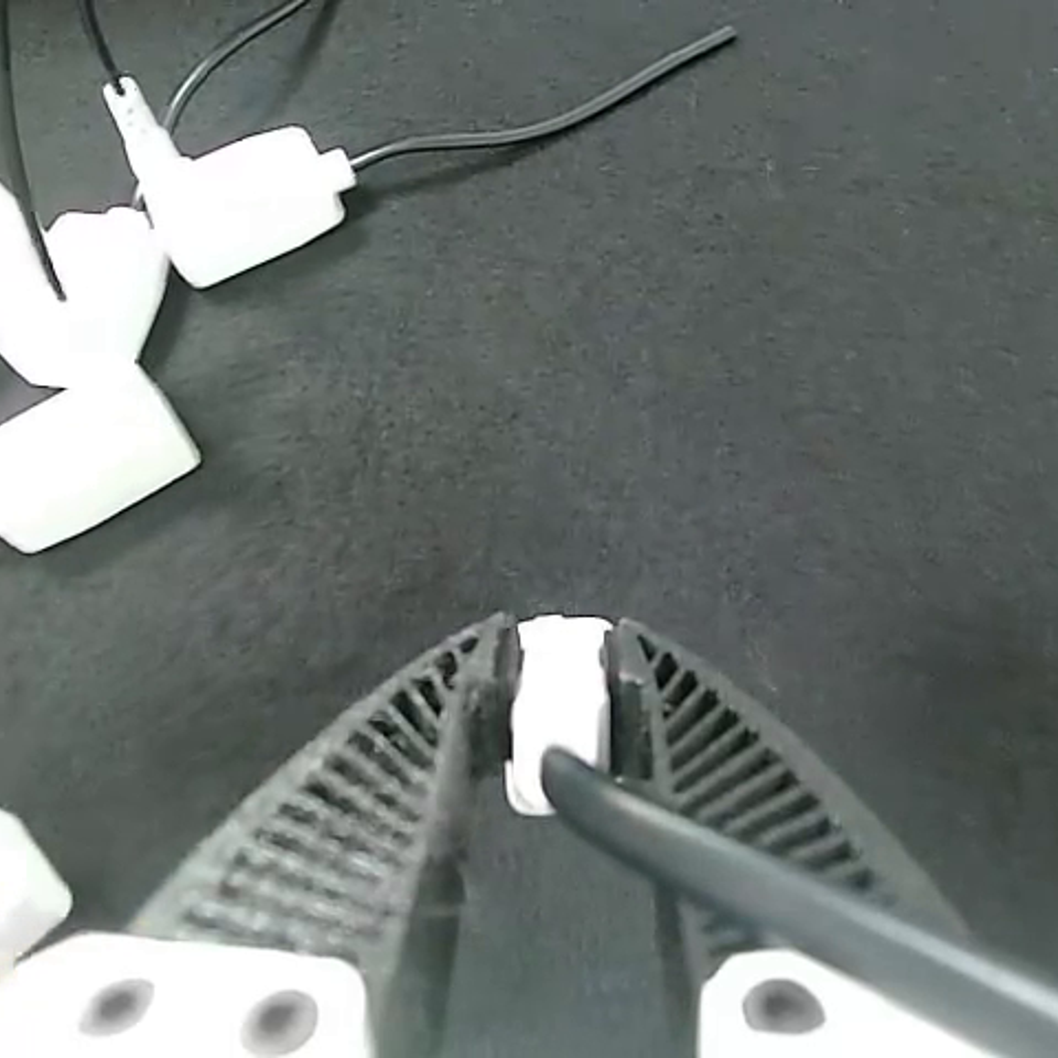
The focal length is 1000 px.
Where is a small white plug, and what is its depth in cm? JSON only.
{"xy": [236, 208], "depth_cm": 28.1}
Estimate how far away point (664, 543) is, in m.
0.24
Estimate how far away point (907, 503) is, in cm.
24.3
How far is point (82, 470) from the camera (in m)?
0.25
